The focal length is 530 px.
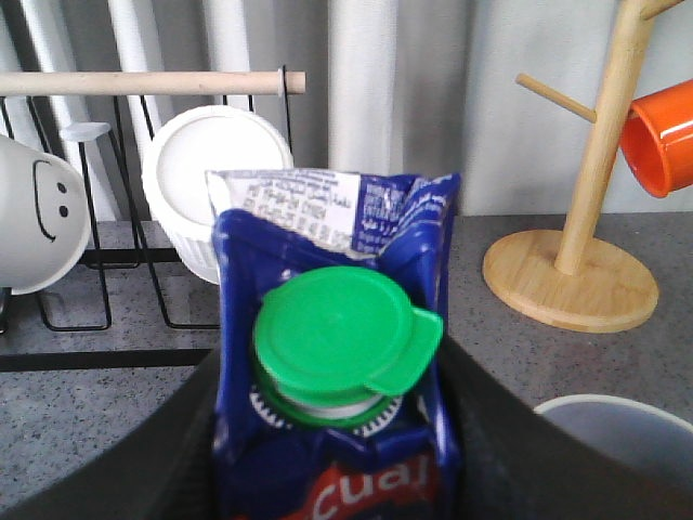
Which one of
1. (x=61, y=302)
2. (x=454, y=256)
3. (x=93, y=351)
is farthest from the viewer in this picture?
(x=454, y=256)

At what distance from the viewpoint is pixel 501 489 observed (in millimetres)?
71

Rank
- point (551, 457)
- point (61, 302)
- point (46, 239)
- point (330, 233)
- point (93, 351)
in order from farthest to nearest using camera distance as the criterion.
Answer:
point (61, 302)
point (93, 351)
point (46, 239)
point (330, 233)
point (551, 457)

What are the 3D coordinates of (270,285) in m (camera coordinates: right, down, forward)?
(-0.015, 0.009, 0.100)

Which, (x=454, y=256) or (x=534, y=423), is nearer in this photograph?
(x=534, y=423)

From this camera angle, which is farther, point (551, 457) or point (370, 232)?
point (370, 232)

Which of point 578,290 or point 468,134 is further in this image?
point 468,134

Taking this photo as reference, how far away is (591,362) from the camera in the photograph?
14.17 inches

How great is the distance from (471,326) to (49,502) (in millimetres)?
361

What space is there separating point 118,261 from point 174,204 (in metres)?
0.232

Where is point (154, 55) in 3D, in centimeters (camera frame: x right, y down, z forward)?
(-15.8, -14.8, 43.8)

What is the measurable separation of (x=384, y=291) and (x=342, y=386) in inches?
0.75

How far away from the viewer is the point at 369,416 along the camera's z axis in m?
0.090

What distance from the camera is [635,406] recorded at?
0.680 ft

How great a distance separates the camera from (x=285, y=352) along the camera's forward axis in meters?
0.088

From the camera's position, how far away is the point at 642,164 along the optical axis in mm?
397

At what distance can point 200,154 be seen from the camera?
0.271m

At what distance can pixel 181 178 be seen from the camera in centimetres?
26.6

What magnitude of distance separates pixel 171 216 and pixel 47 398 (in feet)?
0.569

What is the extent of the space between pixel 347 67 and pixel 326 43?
5.3 centimetres

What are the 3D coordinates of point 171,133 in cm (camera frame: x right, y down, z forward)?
(-8.6, -5.0, 26.2)

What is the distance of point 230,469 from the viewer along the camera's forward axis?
0.282ft

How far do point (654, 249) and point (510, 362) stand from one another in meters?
0.212
